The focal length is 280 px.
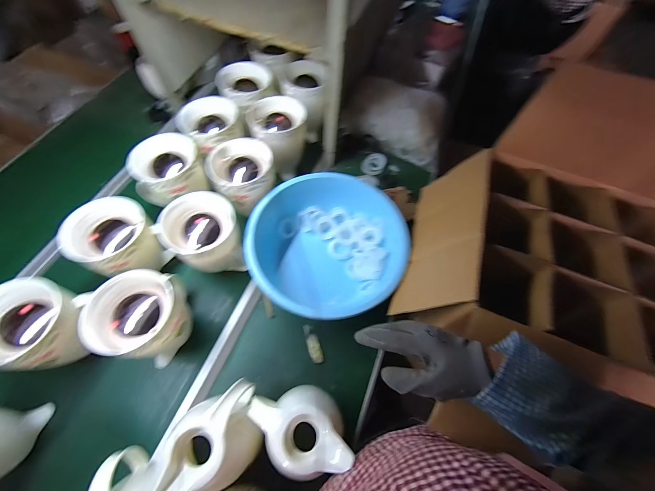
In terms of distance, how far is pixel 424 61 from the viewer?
998mm

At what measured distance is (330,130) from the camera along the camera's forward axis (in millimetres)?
797

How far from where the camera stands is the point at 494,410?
30.2 centimetres

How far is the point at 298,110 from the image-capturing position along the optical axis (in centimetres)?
78.2

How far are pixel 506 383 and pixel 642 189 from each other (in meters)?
0.838

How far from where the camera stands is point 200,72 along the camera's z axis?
1.016m

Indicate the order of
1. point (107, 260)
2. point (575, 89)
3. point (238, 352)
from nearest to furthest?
point (575, 89) < point (107, 260) < point (238, 352)

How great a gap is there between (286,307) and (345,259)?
0.789ft

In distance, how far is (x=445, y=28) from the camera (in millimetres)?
1074

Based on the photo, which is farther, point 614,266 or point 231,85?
point 231,85

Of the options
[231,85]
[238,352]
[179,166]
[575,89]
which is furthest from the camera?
[231,85]

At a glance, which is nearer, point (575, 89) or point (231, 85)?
point (575, 89)

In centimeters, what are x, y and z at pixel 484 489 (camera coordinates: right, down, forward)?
(13.5, 20.9, 24.0)

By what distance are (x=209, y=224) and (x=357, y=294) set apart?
0.399m

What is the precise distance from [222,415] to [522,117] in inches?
30.42

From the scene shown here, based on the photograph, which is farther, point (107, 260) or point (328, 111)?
point (328, 111)

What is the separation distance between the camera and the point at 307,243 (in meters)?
0.787

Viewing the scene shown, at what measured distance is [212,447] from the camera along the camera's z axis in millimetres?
430

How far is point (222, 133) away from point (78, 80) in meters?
1.203

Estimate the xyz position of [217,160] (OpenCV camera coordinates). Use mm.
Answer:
(-285, -220, 723)

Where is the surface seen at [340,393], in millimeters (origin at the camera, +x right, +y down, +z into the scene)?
(30, 337, 633)

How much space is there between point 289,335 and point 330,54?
657 millimetres

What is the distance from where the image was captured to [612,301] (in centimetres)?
47.2
